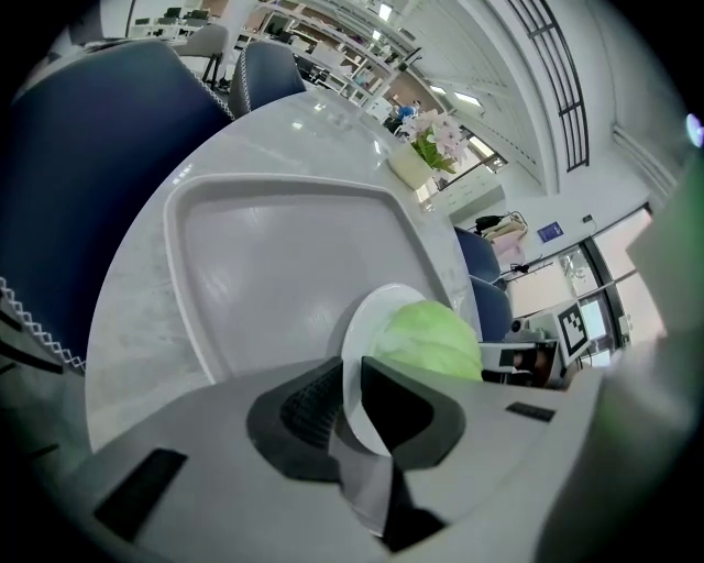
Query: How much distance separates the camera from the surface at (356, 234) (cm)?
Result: It's about 18.8cm away.
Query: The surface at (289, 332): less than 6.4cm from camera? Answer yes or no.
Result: No
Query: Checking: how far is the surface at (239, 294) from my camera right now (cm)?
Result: The depth is 9.6cm.
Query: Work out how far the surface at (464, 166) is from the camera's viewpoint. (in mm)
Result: 3552mm from the camera.
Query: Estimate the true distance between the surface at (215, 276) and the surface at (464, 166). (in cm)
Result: Looks like 568.6cm.
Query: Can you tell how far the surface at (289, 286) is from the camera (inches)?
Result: 4.7in.
